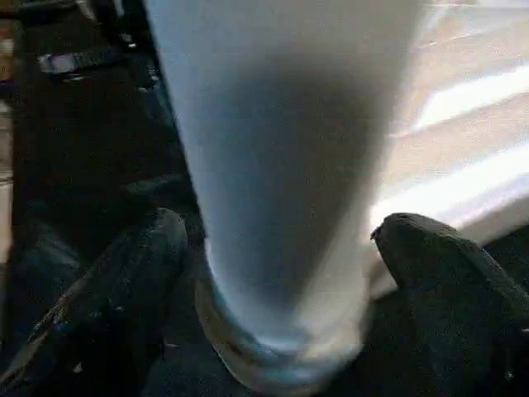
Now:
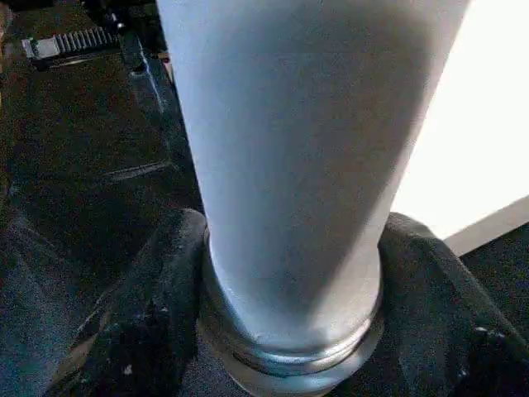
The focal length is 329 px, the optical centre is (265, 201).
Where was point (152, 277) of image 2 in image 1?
on the gripper
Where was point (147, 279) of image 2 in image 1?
on the gripper
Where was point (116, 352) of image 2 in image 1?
on the gripper
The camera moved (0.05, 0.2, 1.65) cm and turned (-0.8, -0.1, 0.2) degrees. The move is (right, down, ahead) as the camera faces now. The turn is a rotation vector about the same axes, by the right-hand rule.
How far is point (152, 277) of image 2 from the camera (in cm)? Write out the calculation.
Match in image 1: it moves with the camera, so can't triangulate
Depth ~ 7.0 cm
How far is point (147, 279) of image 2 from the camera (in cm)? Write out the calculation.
Match in image 1: it moves with the camera, so can't triangulate
Depth ~ 7.0 cm
